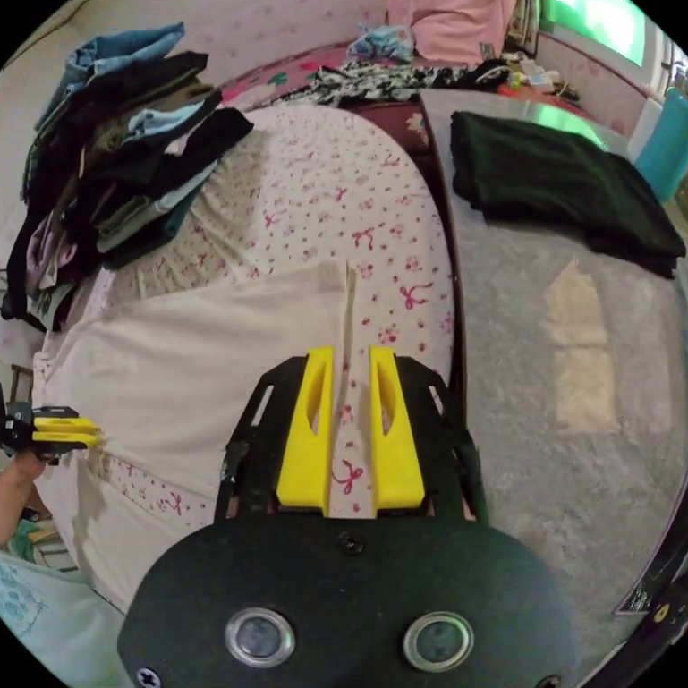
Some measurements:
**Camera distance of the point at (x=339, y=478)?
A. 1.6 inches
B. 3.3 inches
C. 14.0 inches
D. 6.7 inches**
D. 6.7 inches

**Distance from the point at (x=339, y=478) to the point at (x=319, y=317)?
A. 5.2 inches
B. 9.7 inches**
A. 5.2 inches

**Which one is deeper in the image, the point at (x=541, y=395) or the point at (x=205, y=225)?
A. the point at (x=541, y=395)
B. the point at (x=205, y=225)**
B. the point at (x=205, y=225)

